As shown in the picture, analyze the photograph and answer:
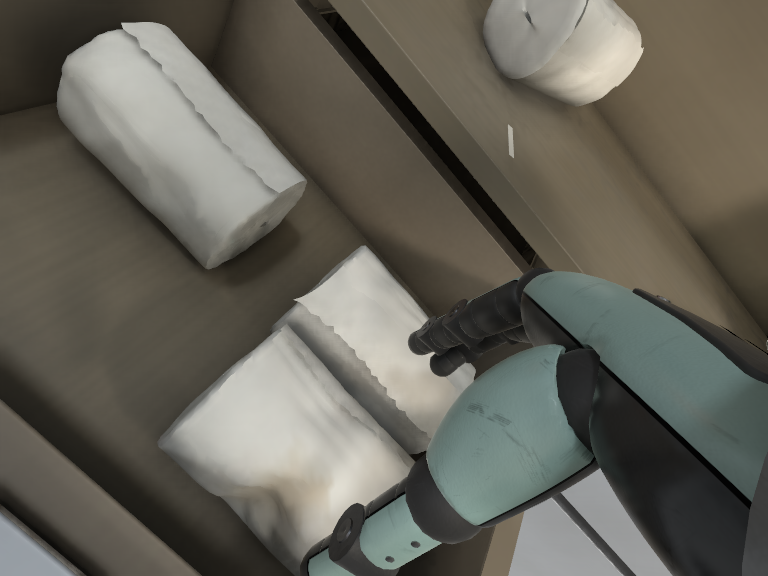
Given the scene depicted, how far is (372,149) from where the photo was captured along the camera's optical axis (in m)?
0.310

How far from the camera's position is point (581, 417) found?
0.069 metres

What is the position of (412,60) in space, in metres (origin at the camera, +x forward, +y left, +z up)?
(0.252, -0.018, 0.142)

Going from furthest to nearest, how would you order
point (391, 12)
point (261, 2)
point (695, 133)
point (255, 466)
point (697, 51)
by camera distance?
point (695, 133) > point (697, 51) > point (261, 2) > point (391, 12) > point (255, 466)

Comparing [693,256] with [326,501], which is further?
[693,256]

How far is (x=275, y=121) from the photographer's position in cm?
34.0

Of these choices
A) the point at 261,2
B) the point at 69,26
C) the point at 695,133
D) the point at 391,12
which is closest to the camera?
the point at 69,26

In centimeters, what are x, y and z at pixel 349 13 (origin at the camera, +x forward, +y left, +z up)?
(25.4, 2.2, 17.3)

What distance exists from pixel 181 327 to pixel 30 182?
0.376 ft

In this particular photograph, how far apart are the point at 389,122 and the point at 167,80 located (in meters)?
0.142

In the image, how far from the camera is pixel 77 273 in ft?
0.733

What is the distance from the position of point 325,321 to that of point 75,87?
0.177 metres

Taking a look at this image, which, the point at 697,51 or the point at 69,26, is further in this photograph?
the point at 697,51

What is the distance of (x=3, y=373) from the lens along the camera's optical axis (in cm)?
19.0

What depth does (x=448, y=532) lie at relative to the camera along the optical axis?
8.3cm

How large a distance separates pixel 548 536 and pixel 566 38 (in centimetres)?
52.1

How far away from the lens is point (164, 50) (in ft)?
0.722

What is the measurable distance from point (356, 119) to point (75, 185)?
18.7cm

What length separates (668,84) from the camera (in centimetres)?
43.5

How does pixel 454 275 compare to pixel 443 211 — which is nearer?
pixel 443 211

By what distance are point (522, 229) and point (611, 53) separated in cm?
17.9

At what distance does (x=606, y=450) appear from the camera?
6.1cm

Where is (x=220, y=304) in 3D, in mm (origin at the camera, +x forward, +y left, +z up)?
(264, 107, -11)
